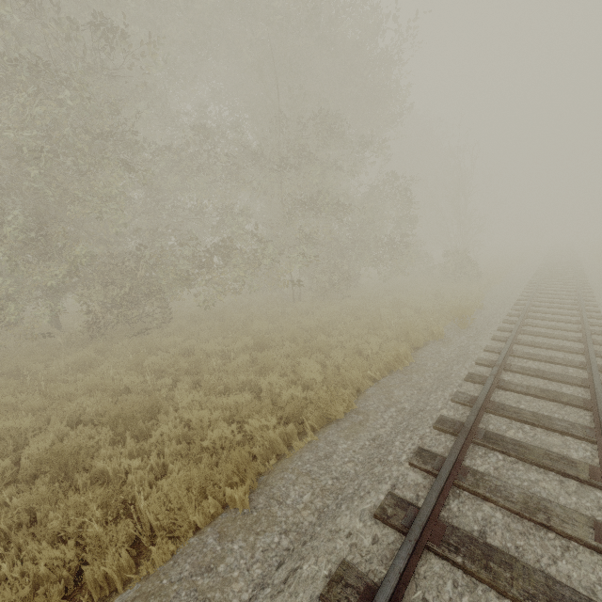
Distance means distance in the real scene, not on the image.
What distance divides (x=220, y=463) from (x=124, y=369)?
17.5 feet

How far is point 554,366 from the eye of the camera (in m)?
6.75

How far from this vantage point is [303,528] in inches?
135

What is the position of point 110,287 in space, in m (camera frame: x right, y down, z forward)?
(-6.89, -0.49, 10.88)

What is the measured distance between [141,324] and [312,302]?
322 inches

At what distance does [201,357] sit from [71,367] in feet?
11.9

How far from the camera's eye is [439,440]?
4.53m

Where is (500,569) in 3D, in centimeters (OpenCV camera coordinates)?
(182, 244, 274)

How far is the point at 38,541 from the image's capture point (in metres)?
4.00

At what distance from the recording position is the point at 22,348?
1040 centimetres

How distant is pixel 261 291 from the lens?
61.2ft

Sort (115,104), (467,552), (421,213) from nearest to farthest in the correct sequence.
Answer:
(467,552), (115,104), (421,213)

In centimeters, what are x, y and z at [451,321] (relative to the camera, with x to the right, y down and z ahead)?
(576, 77, 1148)

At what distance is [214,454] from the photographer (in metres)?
5.07

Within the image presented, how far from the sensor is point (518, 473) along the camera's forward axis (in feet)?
12.7

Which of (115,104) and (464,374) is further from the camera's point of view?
(115,104)

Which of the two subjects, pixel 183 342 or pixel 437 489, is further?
pixel 183 342

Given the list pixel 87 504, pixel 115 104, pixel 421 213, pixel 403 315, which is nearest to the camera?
pixel 87 504

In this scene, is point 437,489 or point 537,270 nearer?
point 437,489

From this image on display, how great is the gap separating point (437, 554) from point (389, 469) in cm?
113

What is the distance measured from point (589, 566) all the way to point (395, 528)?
1.71 meters

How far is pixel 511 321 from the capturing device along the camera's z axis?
9.89 meters

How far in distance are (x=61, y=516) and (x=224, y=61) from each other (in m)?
18.1
